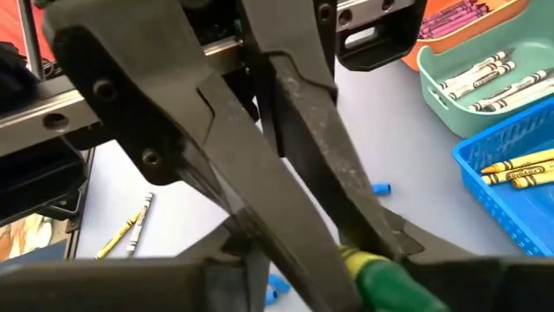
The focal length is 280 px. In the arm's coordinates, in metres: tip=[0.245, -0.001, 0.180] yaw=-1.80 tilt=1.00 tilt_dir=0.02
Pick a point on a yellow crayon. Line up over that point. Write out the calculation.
Yellow crayon: at (541, 156)
Going straight down, the gripper lands at: (302, 202)
Gap right in the image ≈ 0.167 m
Gap up in the image ≈ 0.088 m
Image right, in the arm's axes = (cos(yaw), sin(yaw)) = (cos(-1.80), sin(-1.80)) = (-0.227, -0.974)
Image up, in the arm's axes = (-sin(yaw), cos(yaw)) = (0.974, -0.227)
Move = gap right × image right + gap up × image up = 0.167 × (-0.227, -0.974) + 0.088 × (0.974, -0.227) = (0.048, -0.183) m
New position = tip + move = (0.245, -0.001) + (0.048, -0.183) = (0.293, -0.184) m
Distance to move = √(0.048² + (-0.183)²) = 0.189 m
Lined up before moving (within 0.02 m)? 0.189 ≥ 0.02, so no
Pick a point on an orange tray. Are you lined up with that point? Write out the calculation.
Orange tray: at (500, 16)
Going straight down, the gripper lands at: (302, 202)
Gap right in the image ≈ 0.180 m
Gap up in the image ≈ 0.225 m
Image right, in the arm's axes = (cos(yaw), sin(yaw)) = (cos(-1.80), sin(-1.80)) = (-0.227, -0.974)
Image up, in the arm's axes = (-sin(yaw), cos(yaw)) = (0.974, -0.227)
Move = gap right × image right + gap up × image up = 0.180 × (-0.227, -0.974) + 0.225 × (0.974, -0.227) = (0.178, -0.226) m
New position = tip + move = (0.245, -0.001) + (0.178, -0.226) = (0.423, -0.227) m
Distance to move = √(0.178² + (-0.226)²) = 0.288 m
Lined up (within 0.02 m)? 0.288 ≥ 0.02, so no
